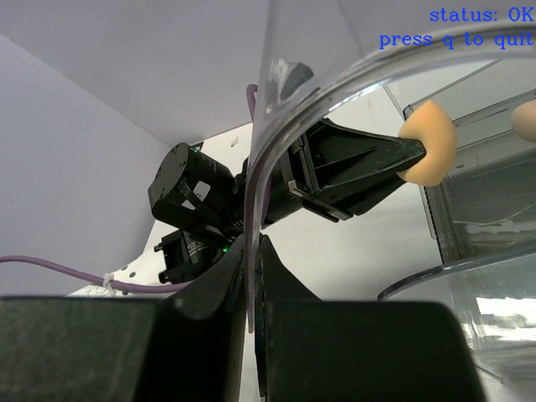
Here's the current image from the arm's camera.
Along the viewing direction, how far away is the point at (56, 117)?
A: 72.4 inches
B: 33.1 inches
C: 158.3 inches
B

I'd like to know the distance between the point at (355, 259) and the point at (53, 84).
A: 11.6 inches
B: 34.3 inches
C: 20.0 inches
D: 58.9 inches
B

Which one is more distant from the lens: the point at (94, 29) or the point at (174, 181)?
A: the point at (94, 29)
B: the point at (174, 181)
A

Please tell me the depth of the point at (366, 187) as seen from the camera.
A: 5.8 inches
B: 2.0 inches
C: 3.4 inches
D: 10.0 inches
D

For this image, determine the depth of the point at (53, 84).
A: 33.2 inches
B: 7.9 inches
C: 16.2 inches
A

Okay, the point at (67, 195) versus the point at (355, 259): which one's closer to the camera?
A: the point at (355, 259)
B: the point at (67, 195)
A

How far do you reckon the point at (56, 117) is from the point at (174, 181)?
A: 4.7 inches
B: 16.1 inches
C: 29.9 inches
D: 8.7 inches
C

